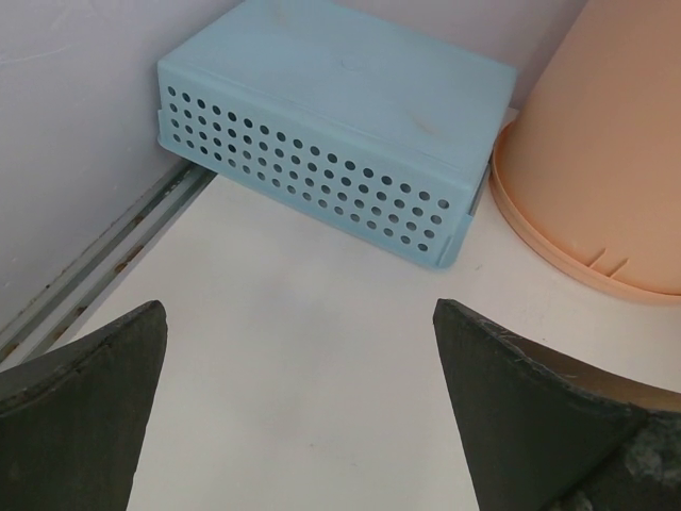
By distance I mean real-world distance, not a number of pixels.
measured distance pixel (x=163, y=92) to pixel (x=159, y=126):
1.8 in
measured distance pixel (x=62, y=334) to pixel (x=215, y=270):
4.7 in
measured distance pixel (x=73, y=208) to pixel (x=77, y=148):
2.0 in
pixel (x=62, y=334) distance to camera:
12.3 in
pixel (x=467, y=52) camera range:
17.2 in
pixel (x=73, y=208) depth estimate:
13.9 in
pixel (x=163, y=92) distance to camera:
14.8 in
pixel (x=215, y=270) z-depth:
13.6 in
